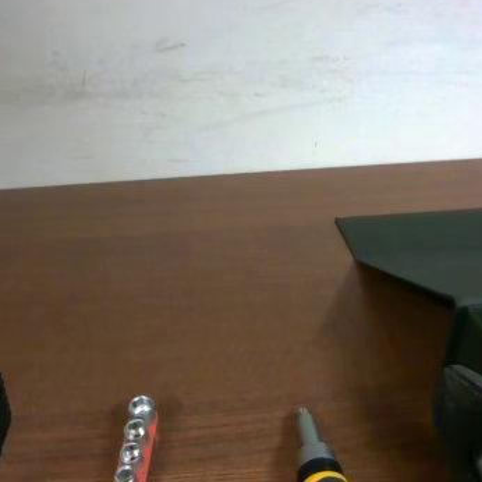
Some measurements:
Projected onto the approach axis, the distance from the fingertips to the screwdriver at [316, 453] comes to 0.09 m.
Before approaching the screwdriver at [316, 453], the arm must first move 0.05 m right and 0.14 m down.
